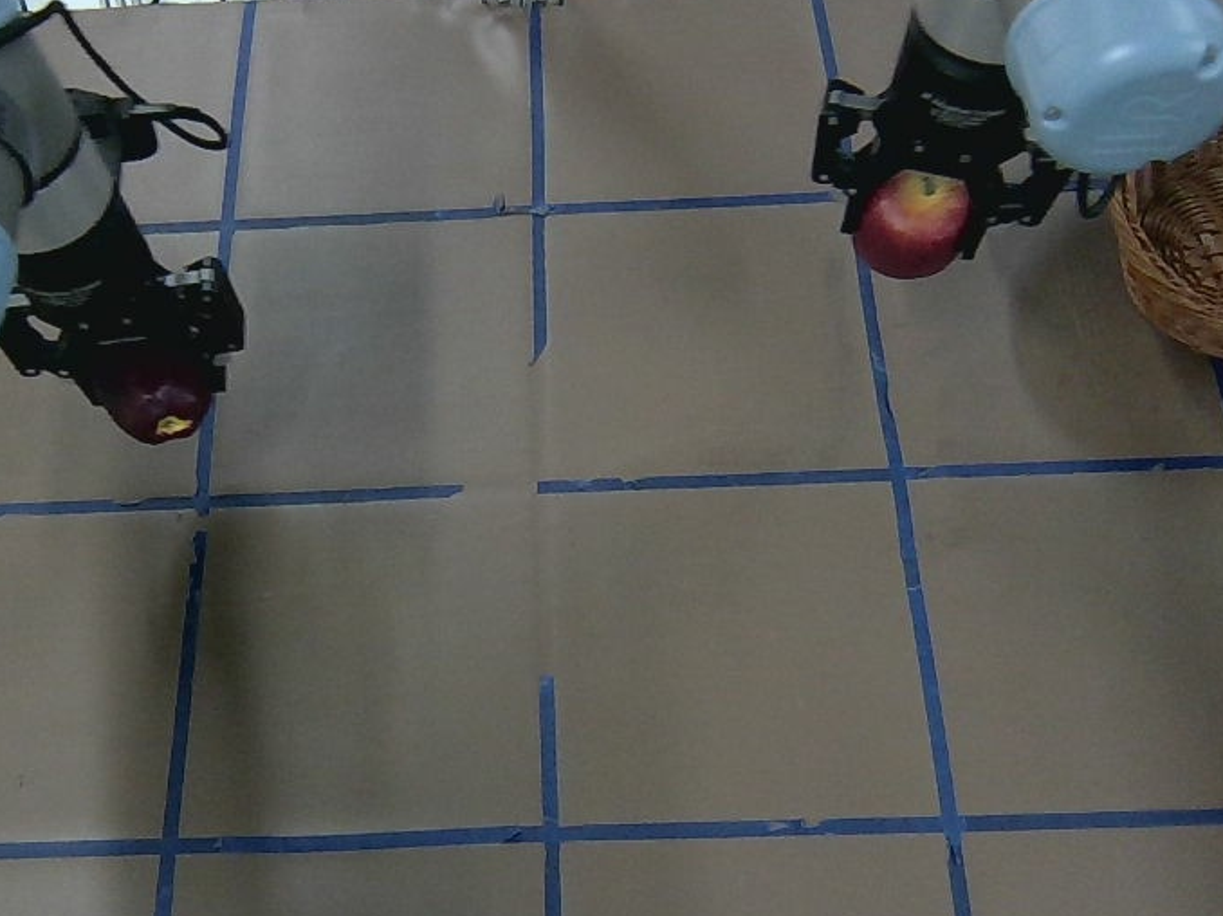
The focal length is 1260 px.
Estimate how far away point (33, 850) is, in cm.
79.9
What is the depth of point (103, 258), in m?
0.671
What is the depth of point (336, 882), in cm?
78.0
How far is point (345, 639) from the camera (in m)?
0.842
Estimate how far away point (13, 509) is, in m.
0.901
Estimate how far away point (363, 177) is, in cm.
99.9
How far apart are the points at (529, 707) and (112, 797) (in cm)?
27.3
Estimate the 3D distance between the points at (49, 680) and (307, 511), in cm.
20.5
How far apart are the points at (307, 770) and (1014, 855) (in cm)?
44.1
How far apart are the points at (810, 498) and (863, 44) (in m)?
0.417
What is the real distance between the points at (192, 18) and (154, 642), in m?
0.566
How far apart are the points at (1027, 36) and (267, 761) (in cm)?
59.4
